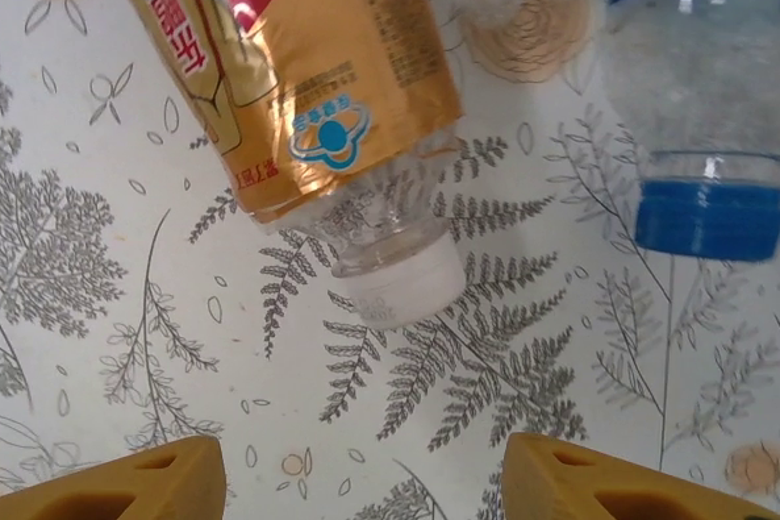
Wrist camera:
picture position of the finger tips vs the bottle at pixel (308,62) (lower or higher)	Lower.
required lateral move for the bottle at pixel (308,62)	Left.
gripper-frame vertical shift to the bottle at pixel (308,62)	6.4cm up.
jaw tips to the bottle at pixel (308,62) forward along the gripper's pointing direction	3.4cm.
